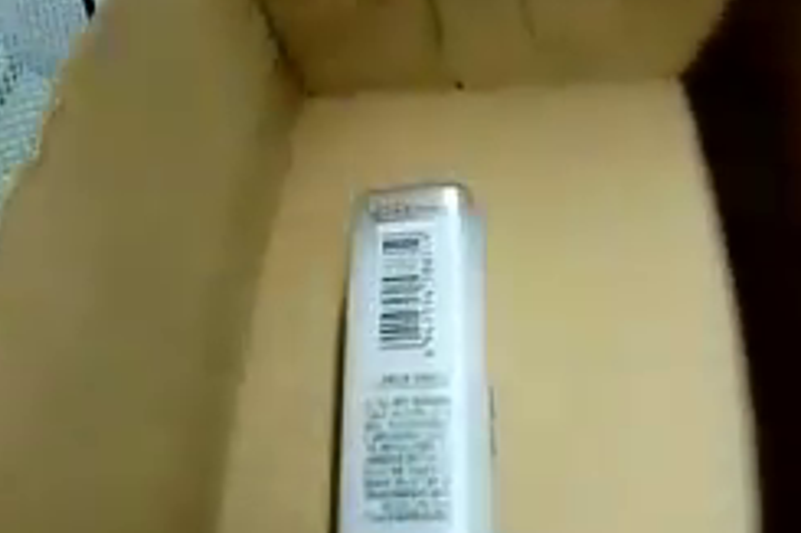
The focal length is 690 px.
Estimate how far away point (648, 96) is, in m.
0.18
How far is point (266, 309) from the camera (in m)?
0.18
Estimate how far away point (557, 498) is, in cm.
14.3
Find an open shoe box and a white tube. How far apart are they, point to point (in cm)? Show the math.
Open shoe box: pixel (99, 341), depth ≈ 11.7 cm
White tube: pixel (413, 446), depth ≈ 12.7 cm
Offset across the image ≈ 6.0 cm
Depth offset = 12.7 - 11.7 = 1.0 cm
Total distance = sqrt(offset across the image^2 + depth offset^2) = sqrt(6.0^2 + 1.0^2) = 6.1 cm
